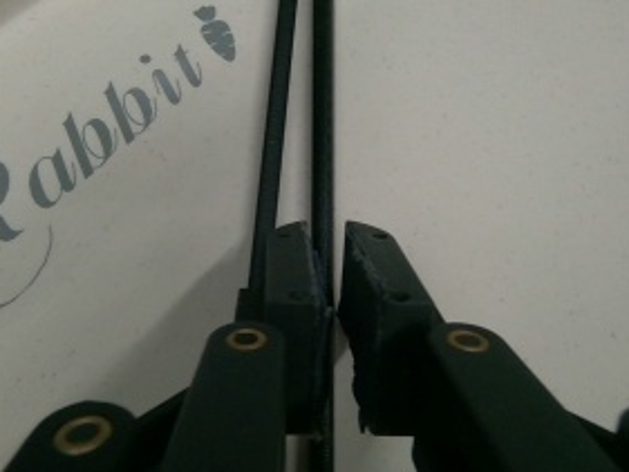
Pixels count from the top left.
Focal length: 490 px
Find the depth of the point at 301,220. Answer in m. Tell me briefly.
Looking through the camera, the point at 301,220 is about 0.117 m away.
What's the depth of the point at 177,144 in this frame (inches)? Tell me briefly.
Relative to the camera, the point at 177,144 sits at a depth of 4.9 in.
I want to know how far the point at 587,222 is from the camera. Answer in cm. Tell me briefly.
The camera is separated from the point at 587,222 by 13.6 cm.
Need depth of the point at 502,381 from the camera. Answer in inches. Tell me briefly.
The distance from the camera to the point at 502,381 is 2.4 in.
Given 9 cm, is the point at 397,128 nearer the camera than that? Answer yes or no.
No
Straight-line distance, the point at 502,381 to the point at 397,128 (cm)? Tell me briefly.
Straight-line distance, the point at 502,381 to the point at 397,128: 8.9 cm.
